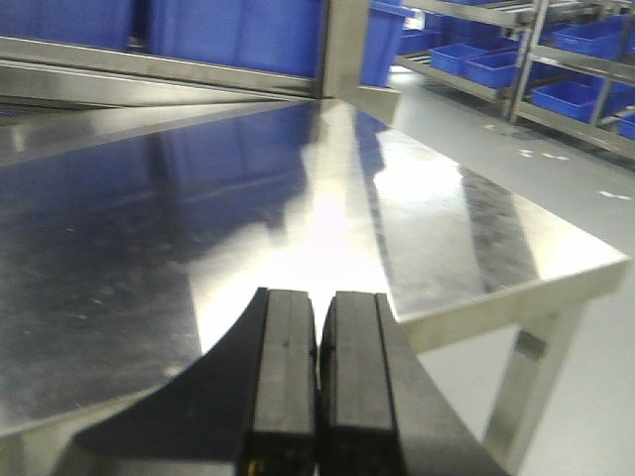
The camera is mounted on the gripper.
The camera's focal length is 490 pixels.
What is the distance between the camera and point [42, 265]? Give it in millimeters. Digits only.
315

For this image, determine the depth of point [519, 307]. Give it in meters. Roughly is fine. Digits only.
0.39

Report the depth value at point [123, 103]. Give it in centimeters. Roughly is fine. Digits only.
69

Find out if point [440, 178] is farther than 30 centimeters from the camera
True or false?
True

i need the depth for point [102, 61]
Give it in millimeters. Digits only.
681

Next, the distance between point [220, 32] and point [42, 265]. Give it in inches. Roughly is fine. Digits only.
22

